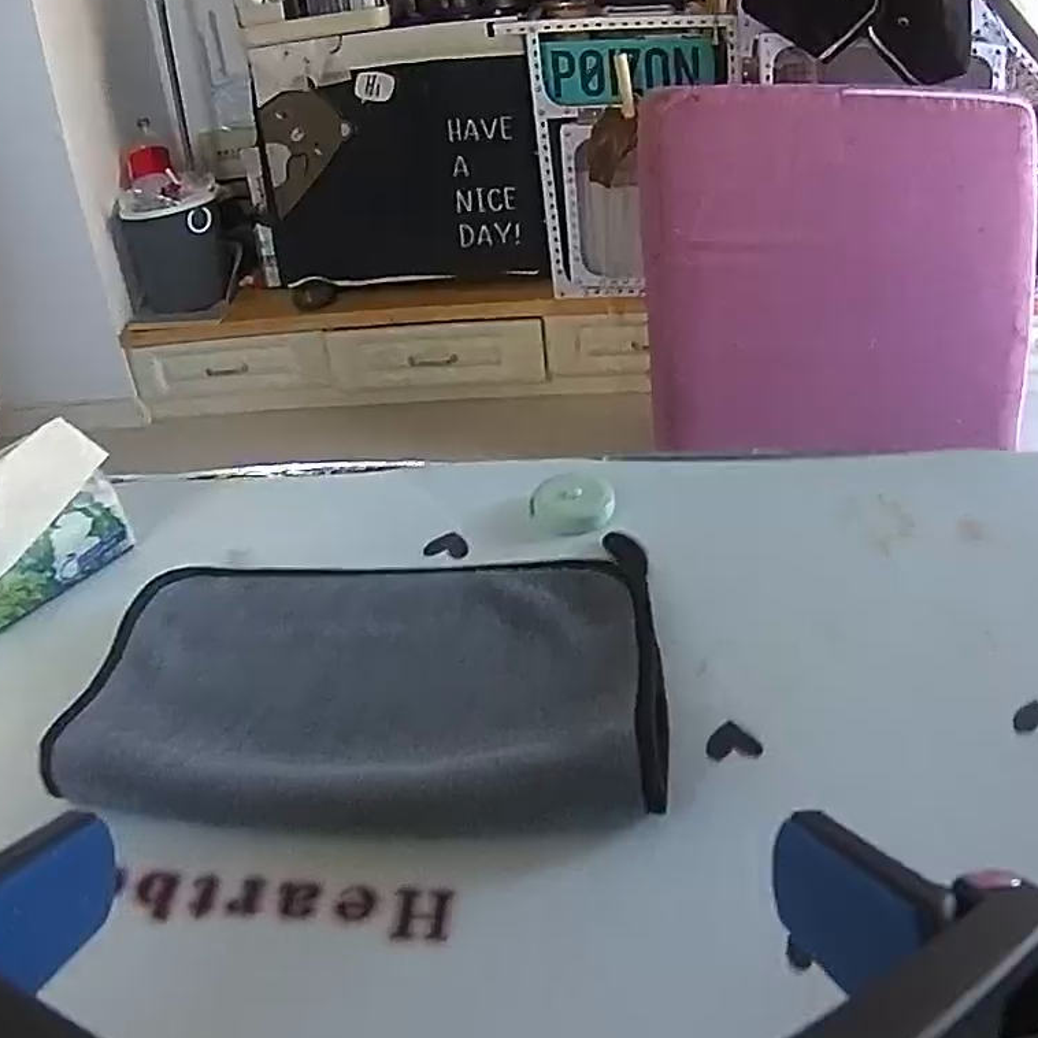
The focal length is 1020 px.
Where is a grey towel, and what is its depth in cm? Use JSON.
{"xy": [388, 703], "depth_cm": 50.6}
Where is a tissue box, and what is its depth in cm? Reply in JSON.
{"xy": [30, 523], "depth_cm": 58.8}
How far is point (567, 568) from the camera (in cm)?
57.2
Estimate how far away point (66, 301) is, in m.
2.244
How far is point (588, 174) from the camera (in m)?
1.911
